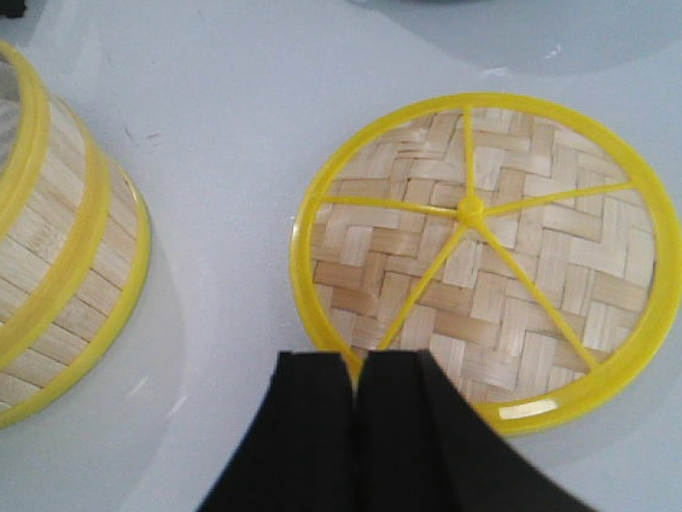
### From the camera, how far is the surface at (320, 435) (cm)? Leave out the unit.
9.0

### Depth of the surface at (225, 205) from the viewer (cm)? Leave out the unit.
41.7

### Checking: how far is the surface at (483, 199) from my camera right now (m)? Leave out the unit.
0.333

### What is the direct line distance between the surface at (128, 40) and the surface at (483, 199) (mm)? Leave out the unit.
358

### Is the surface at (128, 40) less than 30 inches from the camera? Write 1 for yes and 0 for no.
1

